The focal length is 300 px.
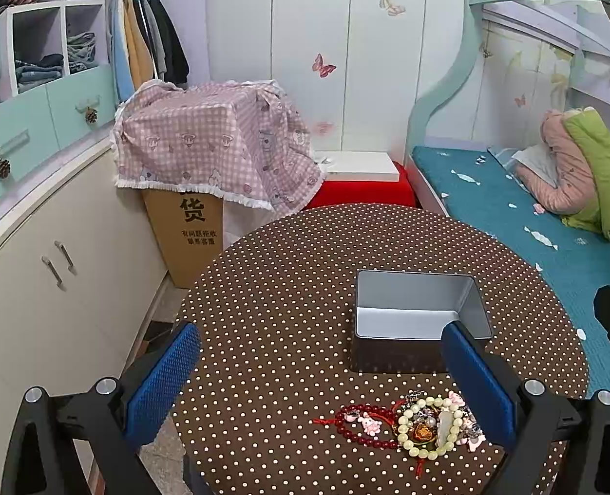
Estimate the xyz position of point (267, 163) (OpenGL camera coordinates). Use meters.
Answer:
(-0.175, 0.386, -1.338)

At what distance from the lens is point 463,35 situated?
1145 mm

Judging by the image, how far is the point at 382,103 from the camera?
4.844 ft

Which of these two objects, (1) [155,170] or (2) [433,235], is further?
(1) [155,170]

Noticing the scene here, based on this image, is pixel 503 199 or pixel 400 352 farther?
pixel 503 199

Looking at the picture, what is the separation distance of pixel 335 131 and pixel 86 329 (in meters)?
1.533

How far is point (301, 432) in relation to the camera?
252mm

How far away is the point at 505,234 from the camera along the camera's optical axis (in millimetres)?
948

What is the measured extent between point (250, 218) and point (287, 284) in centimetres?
70.5

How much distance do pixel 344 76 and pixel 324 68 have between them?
0.114 m

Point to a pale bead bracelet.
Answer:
(428,427)

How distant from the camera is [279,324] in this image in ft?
1.189

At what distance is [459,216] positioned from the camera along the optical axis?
105.1 centimetres

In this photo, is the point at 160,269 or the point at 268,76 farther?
the point at 268,76

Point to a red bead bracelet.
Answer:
(365, 424)

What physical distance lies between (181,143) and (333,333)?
869 mm

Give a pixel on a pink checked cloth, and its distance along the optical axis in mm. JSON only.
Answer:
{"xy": [209, 155], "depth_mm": 951}

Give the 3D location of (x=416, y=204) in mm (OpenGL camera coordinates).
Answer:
(592, 227, -1499)

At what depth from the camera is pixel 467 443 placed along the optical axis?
0.716 feet

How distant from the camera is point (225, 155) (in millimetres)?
930
